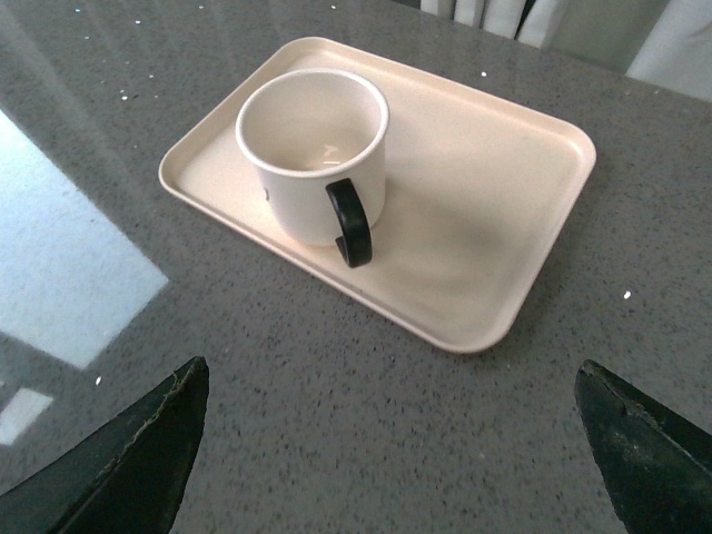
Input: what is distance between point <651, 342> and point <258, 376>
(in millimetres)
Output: 250 mm
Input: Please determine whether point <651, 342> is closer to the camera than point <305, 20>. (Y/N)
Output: Y
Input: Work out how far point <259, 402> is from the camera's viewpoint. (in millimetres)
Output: 275 mm
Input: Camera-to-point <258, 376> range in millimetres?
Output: 284 mm
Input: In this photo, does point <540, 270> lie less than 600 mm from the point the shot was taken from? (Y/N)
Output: Y
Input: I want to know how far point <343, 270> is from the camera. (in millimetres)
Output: 315 mm
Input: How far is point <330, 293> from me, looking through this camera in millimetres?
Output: 310 mm
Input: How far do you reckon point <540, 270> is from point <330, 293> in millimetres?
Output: 146 mm
